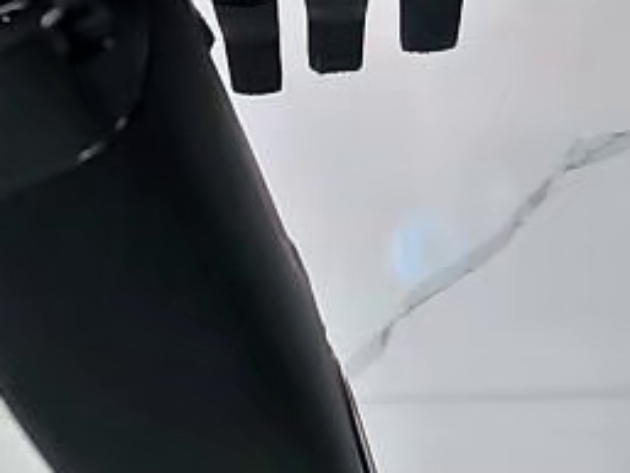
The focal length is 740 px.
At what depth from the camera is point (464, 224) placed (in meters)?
0.57

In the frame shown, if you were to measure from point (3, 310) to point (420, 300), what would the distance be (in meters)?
0.53

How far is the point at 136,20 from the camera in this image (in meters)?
0.06

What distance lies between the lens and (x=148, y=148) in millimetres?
64

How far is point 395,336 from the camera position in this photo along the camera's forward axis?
0.59 metres

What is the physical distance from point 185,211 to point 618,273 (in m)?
0.52

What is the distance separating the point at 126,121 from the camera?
62mm

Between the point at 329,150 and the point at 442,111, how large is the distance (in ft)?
0.31

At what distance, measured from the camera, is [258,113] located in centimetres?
61.9

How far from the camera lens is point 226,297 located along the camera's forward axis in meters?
0.07

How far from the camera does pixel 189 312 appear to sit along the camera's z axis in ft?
0.24

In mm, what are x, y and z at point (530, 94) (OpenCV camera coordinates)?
(155, -105, 551)

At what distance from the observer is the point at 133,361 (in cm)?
7.4

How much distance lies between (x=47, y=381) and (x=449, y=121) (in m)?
0.52

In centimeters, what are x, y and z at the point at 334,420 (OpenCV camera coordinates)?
(0.2, 2.1, 9.1)

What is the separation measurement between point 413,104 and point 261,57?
43.3 cm

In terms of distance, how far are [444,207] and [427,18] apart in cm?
40.7

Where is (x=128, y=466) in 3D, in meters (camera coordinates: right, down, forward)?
(-0.021, 0.025, 0.082)
